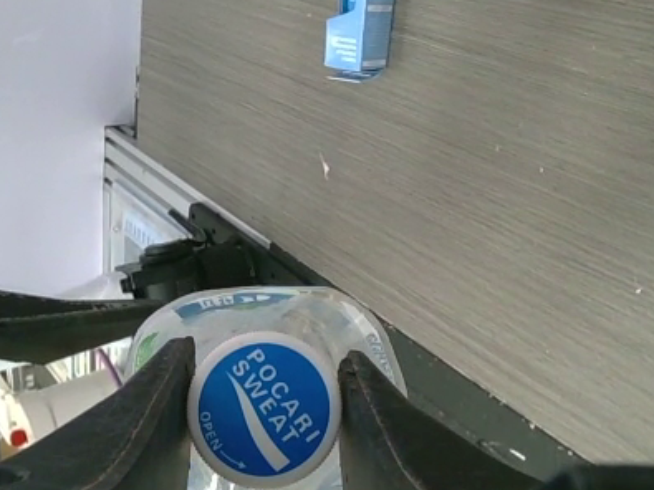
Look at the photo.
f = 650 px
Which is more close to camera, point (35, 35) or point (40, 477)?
point (40, 477)
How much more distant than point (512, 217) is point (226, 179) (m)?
0.226
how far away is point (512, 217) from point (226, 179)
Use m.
0.328
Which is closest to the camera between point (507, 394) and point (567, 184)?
point (567, 184)
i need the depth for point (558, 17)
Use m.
0.403
